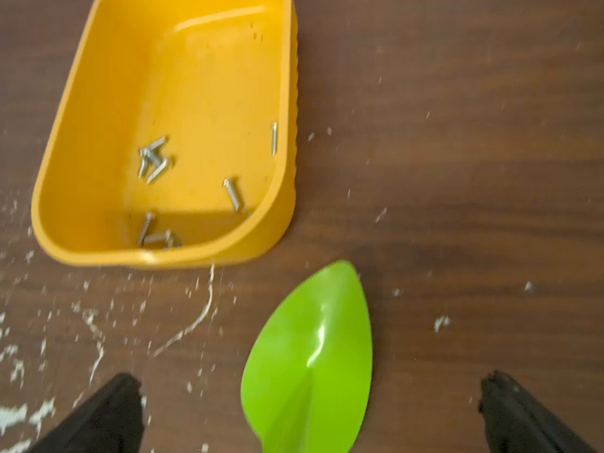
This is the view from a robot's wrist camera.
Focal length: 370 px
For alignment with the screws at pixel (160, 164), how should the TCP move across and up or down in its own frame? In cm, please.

The alignment correction needed for the screws at pixel (160, 164) in the end effector's frame is 11.8 cm left and 2.6 cm down.

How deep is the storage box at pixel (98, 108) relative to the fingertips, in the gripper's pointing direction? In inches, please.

Approx. 8.4 in.

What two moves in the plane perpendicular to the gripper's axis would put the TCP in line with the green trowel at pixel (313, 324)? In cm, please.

Move the gripper 0.4 cm right and 7.2 cm down.

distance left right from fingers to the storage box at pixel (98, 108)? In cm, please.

Around 16.0 cm left.

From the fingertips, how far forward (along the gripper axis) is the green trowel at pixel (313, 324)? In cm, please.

About 9.7 cm, forward only.

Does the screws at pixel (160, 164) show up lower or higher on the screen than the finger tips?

The screws at pixel (160, 164) is higher in the photo.

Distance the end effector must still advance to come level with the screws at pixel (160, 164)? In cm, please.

I'd say 21.1 cm.

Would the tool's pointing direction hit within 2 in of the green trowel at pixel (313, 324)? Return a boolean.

False

